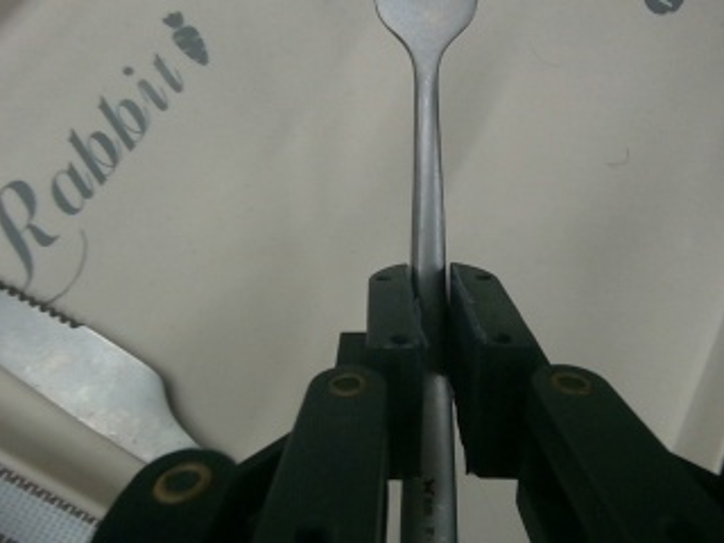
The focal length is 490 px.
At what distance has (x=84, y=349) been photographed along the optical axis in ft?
0.464

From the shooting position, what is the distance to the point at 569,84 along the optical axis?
18.2 cm

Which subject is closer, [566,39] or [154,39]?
[154,39]

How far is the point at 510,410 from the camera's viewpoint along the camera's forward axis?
67mm

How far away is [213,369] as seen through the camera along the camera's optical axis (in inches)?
5.75

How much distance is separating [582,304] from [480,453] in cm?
11.7

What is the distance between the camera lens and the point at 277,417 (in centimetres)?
14.6

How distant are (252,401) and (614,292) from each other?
0.420 ft

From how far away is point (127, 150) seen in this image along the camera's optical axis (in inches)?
6.06

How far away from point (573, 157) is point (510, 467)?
0.142 metres

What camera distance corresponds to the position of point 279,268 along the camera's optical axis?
0.507 ft

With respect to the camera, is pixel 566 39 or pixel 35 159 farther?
pixel 566 39

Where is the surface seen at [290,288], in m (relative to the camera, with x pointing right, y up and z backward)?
(-0.022, -0.005, -0.154)

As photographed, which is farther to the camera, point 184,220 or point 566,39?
point 566,39

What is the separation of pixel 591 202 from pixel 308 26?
4.65 inches

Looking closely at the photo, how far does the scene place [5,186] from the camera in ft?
0.482

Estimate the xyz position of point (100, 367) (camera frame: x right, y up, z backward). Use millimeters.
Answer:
(-73, -27, -141)

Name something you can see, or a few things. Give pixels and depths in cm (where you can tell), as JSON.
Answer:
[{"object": "serrated knife blade", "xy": [46, 349], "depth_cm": 14.0}, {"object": "fork", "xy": [428, 170]}, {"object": "tray", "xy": [283, 204], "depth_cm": 15.8}]
